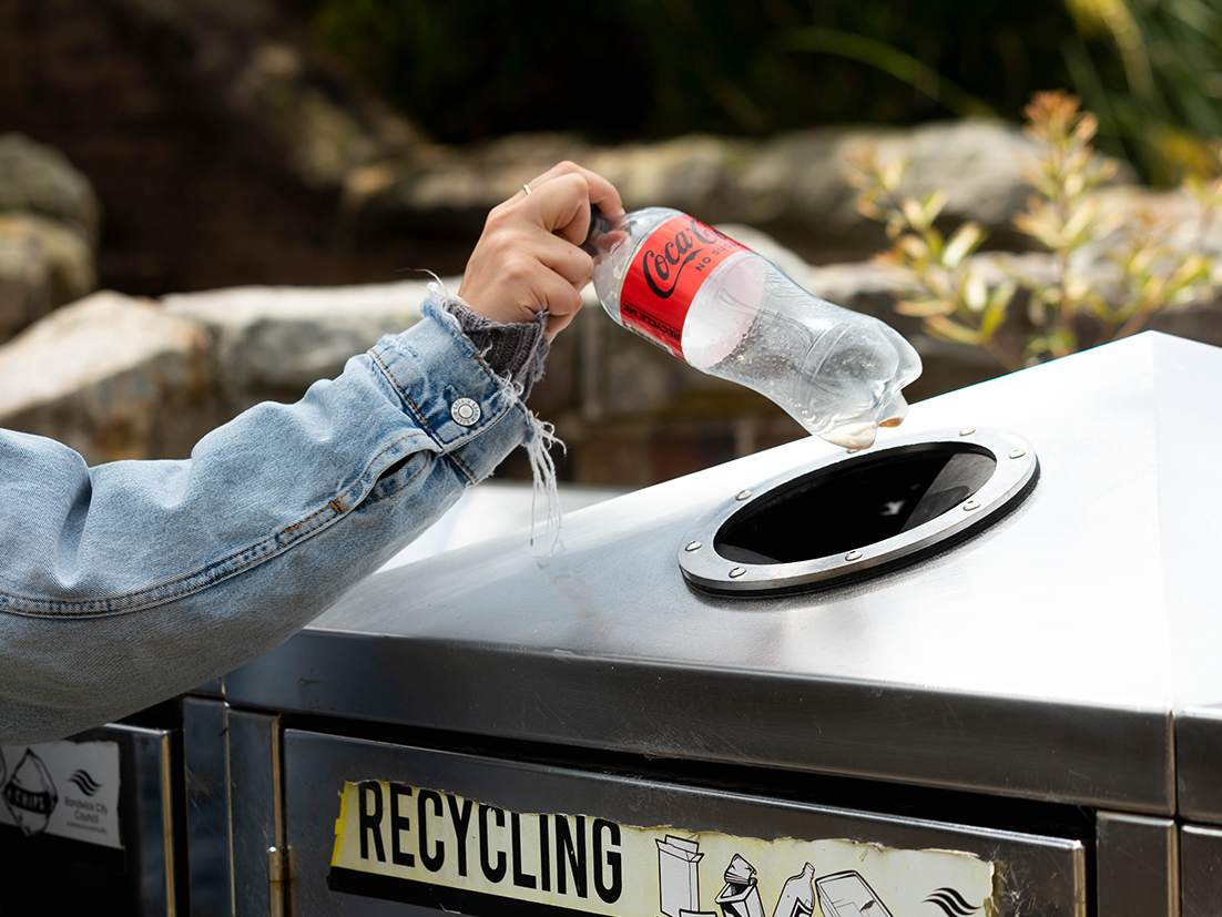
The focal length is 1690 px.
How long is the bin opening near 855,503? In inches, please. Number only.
6.6
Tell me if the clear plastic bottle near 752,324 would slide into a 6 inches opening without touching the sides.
yes
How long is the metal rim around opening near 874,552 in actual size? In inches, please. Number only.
7.4
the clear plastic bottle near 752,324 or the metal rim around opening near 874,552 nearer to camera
metal rim around opening
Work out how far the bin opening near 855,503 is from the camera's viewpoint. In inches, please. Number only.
38.7
